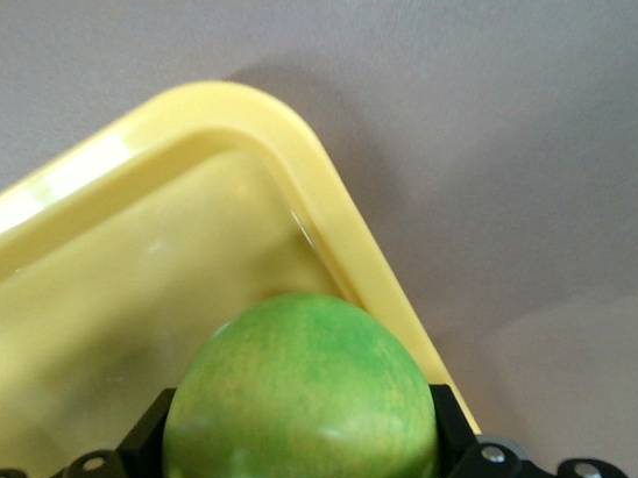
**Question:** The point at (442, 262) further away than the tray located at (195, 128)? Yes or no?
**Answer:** Yes

